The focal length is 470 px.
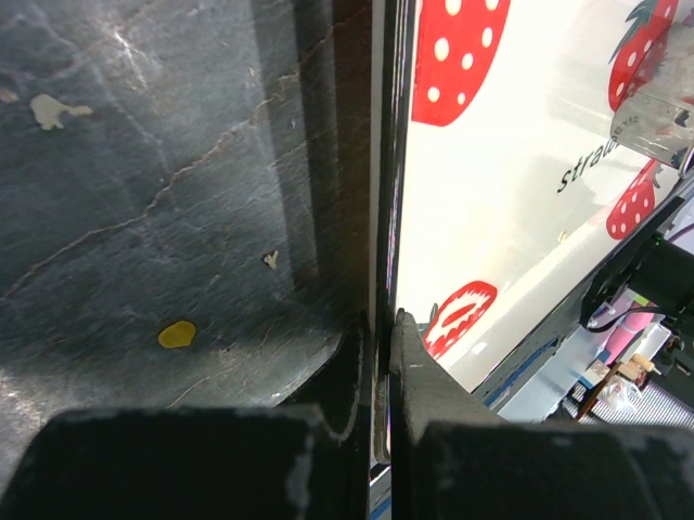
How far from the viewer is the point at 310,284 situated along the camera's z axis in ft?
0.40

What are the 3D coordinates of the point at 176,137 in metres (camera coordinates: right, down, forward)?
(-0.027, -0.019, 0.076)

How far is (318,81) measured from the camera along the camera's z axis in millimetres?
88

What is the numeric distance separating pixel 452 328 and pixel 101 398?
144mm

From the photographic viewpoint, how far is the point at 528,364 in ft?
1.27

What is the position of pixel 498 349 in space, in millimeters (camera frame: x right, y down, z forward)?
(93, 55, 279)

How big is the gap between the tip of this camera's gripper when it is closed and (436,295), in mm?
32

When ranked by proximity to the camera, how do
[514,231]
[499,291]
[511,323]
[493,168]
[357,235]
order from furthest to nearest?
1. [511,323]
2. [499,291]
3. [514,231]
4. [493,168]
5. [357,235]

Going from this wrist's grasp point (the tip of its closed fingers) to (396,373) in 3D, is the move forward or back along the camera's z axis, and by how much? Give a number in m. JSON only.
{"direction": "back", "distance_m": 0.054}

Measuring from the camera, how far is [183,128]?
0.08m

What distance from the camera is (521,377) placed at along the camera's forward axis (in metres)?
0.39

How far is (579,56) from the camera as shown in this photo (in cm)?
14.3

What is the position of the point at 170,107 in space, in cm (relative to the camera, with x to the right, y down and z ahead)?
(-2.6, -2.3, 7.3)

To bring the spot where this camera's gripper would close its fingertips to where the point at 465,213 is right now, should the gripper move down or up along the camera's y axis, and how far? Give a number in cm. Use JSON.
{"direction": "up", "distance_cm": 3.4}

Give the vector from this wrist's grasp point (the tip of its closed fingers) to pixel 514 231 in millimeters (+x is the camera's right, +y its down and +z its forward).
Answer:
(58, -31, 41)

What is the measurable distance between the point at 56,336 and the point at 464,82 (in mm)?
99

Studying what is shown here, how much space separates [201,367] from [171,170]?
2.05 inches

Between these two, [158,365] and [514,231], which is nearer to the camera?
[158,365]

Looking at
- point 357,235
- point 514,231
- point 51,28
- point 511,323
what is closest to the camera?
point 51,28

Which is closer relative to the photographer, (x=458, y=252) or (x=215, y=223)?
(x=215, y=223)

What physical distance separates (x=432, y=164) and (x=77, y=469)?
10.6 centimetres

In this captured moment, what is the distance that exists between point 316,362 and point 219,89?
3.66 inches

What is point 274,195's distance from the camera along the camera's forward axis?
97 millimetres

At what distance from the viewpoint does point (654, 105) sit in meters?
0.18

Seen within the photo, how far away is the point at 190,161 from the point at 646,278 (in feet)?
1.61

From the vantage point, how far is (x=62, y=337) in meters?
0.08
